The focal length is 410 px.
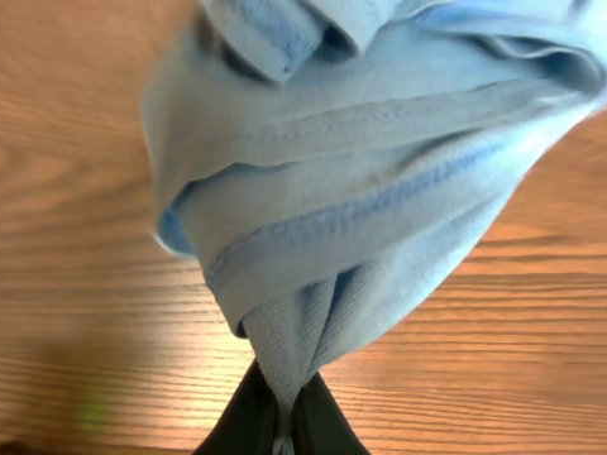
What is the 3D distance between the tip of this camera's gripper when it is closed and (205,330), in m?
0.147

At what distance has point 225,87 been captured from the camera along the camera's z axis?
183 millimetres

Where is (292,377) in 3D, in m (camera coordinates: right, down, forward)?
(-0.002, 0.029, 0.080)

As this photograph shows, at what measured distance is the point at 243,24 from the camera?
0.569 ft

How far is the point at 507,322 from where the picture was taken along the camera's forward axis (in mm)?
254

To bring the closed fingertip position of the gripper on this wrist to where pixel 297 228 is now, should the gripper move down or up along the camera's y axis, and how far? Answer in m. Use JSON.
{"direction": "up", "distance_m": 0.034}

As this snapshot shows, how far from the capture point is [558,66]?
200 mm

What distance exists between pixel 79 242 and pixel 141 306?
47 mm

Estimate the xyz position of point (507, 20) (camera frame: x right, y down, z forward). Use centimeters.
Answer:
(9.1, -9.3, 18.7)

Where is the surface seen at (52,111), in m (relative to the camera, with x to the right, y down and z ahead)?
(-0.114, -0.052, 0.180)

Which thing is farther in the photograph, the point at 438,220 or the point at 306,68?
the point at 438,220

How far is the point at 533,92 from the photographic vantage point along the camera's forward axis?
202 mm

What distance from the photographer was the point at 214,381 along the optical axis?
24.5cm

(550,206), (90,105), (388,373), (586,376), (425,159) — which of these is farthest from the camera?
(586,376)

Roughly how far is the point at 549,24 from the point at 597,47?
28mm

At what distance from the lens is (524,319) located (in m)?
0.255

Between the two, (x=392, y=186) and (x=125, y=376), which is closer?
(x=392, y=186)

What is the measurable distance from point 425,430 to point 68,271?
24.6 cm

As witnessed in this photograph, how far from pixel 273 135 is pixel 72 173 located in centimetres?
9.8

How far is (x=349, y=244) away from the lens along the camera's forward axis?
20.7 centimetres

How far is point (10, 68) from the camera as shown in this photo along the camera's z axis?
0.171 metres

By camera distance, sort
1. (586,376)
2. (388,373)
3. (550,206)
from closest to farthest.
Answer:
(550,206) < (388,373) < (586,376)

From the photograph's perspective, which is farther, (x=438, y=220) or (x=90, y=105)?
(x=438, y=220)

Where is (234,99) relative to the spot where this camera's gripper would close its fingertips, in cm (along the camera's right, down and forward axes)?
(-2.6, -9.2, 9.0)

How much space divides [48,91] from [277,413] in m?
0.177

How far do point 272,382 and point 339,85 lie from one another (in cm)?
14.7

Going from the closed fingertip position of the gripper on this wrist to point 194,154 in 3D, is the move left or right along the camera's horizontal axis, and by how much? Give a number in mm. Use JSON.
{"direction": "left", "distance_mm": 46}
